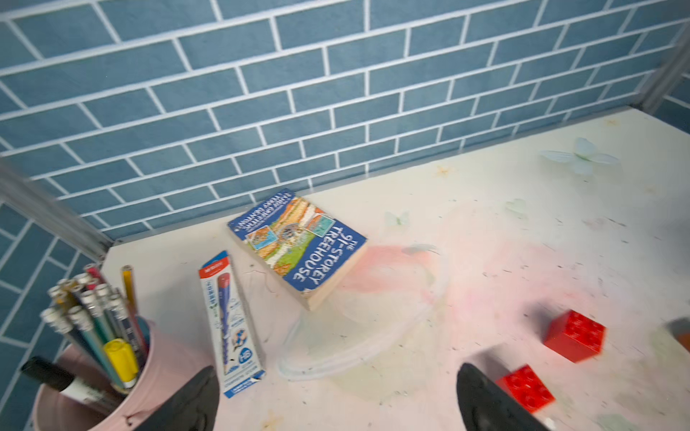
Input: Which vertical adjustment, up or down in the camera picture, aims the jaws straight at the pink pen cup?
Output: down
Input: how far left or right do the fingers have to go to be in line with the pencil box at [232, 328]
Give it in centimeters. Leave out the unit. Use signs: + is right.
Output: -13.9
Input: Is the pink pen cup to your left, gripper-wise?
Output: Yes
Input: Estimate the distance between the fingertips and the book. Give it in centimeters. Leave out the unit.
Output: 28.4
